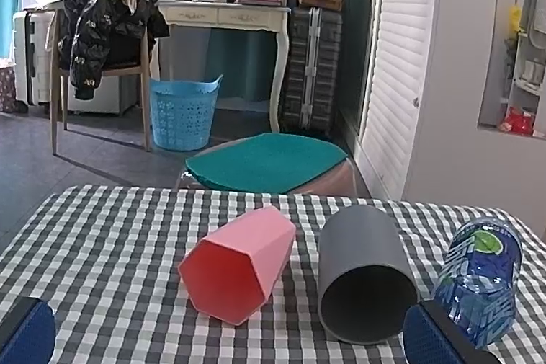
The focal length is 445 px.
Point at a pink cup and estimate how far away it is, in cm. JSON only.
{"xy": [238, 266], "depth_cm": 30.2}
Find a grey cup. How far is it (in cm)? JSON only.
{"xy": [364, 286], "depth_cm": 34.5}
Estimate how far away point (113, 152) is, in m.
2.098
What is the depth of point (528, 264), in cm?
39.7
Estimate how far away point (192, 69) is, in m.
2.797
